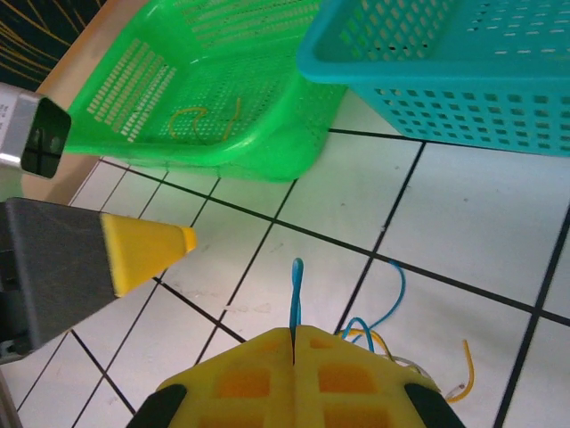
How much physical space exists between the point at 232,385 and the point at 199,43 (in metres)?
0.537

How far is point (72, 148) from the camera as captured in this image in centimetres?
38.8

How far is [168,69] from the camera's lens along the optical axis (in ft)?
1.721

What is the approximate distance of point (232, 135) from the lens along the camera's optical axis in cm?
40.0

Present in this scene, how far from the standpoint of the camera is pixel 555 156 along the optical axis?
21.6 centimetres

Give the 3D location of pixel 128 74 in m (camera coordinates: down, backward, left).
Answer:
(-0.201, -0.490, 0.219)

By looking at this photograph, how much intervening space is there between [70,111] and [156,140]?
4.26 inches

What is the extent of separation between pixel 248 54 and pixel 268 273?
312 mm

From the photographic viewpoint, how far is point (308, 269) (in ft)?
0.898

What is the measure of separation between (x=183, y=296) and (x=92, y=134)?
270mm

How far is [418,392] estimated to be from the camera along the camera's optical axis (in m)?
0.060

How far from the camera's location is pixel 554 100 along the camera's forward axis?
0.520 feet

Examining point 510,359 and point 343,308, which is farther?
point 343,308

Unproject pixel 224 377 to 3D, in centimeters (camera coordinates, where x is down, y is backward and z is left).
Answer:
(3.2, -7.0, 1.2)

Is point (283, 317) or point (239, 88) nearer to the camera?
point (283, 317)

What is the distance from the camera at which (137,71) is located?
0.497 m

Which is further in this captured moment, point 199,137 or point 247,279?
point 199,137
